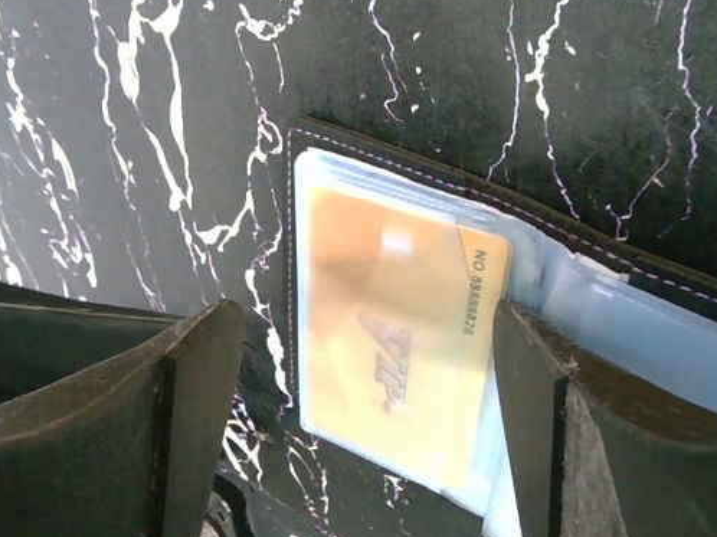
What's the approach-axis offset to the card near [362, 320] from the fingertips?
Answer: 1.2cm
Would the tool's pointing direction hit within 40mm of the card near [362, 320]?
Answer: yes
